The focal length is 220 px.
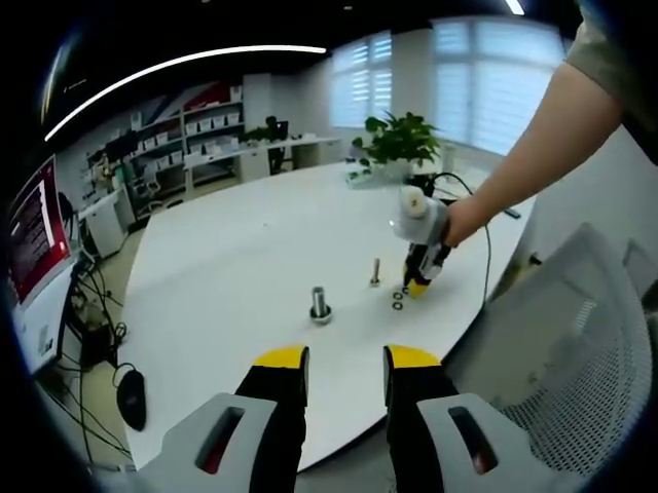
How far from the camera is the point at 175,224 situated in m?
0.690

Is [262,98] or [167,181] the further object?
[262,98]

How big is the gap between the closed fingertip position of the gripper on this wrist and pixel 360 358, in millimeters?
202

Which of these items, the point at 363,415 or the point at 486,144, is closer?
the point at 363,415

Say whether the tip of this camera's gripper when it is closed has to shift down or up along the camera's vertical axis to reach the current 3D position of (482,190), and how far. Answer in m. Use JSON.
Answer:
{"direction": "up", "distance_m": 0.137}

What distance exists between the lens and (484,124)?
1780 millimetres

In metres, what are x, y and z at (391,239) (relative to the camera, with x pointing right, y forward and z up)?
(0.127, 0.571, 0.028)

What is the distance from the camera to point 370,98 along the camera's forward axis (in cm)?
286.2

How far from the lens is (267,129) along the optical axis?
2923 mm

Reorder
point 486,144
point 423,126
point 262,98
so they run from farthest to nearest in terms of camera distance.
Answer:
point 262,98
point 486,144
point 423,126

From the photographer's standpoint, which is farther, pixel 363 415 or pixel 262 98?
pixel 262 98

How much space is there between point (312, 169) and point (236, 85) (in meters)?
4.724

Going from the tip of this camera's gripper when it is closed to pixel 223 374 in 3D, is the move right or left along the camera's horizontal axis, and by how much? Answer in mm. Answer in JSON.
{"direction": "left", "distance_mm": 178}

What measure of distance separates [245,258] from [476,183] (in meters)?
1.347

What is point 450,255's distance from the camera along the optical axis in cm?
51.1

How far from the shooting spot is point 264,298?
0.393 metres

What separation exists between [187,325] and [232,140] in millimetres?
3253

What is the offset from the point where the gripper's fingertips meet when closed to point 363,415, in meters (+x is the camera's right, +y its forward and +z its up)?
(0.028, 0.094, -0.160)

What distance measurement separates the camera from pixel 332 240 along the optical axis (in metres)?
0.568

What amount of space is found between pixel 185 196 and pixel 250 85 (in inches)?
119.65

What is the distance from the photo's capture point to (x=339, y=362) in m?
0.288

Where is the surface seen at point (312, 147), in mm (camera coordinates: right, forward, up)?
(-513, 3280, 1692)

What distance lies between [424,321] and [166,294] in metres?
0.557

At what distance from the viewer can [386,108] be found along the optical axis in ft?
8.976

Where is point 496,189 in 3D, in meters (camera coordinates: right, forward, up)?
(0.215, 0.243, 0.085)

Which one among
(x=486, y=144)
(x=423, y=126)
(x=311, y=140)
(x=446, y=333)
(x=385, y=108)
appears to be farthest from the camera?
(x=311, y=140)

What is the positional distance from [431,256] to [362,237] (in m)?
0.275
